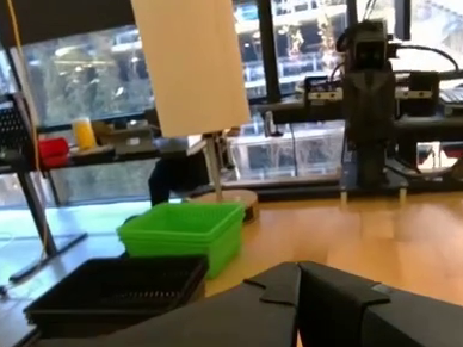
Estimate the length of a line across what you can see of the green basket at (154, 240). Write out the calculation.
Actual size ≈ 17.1 cm
Edge pixels: (119, 237), (241, 241)
Size in the image = √((241 - 119)² + (241 - 237)²) = 122 px
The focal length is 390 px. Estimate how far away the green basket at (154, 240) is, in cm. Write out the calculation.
Distance = focal length × actual size / size in the image = 390 × 17.1 / 122 = 54.7 cm
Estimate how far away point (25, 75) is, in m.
3.609
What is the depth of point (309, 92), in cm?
57.9
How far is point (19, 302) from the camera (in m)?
2.351
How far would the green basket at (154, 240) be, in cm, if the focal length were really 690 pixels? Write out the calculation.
Distance = focal length × actual size / size in the image = 690 × 17.1 / 122 = 96.7 cm
